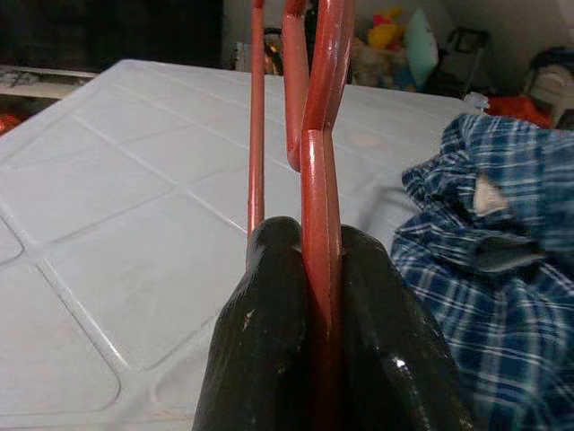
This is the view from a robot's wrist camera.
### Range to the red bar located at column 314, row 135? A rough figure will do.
9 centimeters

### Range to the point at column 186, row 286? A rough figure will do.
22 centimeters

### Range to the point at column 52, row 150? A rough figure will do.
35 centimeters

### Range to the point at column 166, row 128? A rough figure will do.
45 centimeters

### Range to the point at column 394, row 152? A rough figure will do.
50 centimeters

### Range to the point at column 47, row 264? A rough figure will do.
21 centimeters

